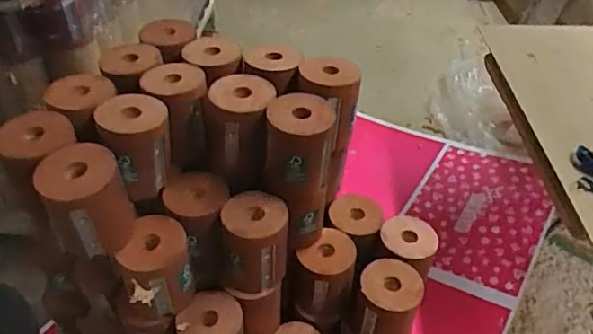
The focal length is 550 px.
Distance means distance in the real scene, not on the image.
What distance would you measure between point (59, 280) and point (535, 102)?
31.25 inches

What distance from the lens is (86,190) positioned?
0.533 metres

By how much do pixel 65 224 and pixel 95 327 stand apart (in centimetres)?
25.3

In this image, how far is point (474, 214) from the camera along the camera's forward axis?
1.154 metres

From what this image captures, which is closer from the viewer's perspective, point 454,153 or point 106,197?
point 106,197

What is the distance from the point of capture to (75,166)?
551mm

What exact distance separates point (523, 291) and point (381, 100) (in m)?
0.648

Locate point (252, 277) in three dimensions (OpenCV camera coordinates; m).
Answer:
(-0.053, 0.133, 0.657)

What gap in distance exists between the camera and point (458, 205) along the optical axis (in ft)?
3.869

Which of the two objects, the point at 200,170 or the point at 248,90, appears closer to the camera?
the point at 248,90

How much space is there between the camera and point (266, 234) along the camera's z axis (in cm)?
61.2

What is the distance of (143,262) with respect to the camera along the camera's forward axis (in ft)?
1.922

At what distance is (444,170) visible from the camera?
1.264m

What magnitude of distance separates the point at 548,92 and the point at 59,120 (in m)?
0.766

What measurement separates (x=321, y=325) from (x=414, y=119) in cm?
79.8

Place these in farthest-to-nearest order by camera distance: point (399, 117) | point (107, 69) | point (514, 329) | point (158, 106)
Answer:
point (399, 117) → point (514, 329) → point (107, 69) → point (158, 106)

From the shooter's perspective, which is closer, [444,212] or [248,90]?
[248,90]

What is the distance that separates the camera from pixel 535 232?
109.2cm

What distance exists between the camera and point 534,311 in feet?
3.225

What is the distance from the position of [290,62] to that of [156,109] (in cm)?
18.9

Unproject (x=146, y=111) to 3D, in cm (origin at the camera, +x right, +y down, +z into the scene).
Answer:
(-17.0, -6.3, 62.2)

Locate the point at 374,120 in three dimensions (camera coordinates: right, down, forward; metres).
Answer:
(0.202, -0.120, 1.419)

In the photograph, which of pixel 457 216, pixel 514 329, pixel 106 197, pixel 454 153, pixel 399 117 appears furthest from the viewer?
pixel 399 117
